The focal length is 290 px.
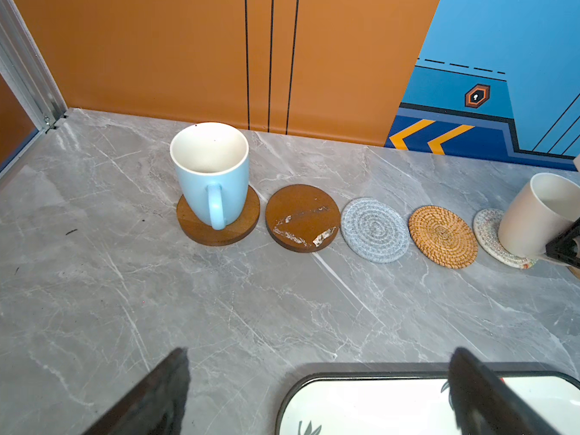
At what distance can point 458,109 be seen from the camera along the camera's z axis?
0.502m

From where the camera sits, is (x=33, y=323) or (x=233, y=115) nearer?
(x=33, y=323)

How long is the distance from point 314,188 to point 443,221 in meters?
0.213

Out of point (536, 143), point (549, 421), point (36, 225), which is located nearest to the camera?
point (549, 421)

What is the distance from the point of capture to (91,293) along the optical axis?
34.7 centimetres

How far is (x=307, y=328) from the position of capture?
337 millimetres

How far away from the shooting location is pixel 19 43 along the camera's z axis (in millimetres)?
464

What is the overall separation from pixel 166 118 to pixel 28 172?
0.696 ft

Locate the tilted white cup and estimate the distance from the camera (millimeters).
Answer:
(542,212), 338 millimeters

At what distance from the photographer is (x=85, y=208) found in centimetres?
41.0

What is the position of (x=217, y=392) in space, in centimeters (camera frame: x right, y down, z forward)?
(-6.7, 15.8, 29.8)

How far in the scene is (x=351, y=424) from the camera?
0.928 feet

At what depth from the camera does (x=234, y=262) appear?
37.8 cm

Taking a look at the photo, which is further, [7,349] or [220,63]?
[220,63]

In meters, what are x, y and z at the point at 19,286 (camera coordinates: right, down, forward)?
(-0.287, 0.068, 0.347)

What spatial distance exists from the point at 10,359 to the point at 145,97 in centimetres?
39.5

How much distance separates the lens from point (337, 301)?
357 mm

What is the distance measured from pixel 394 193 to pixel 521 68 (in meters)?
0.297
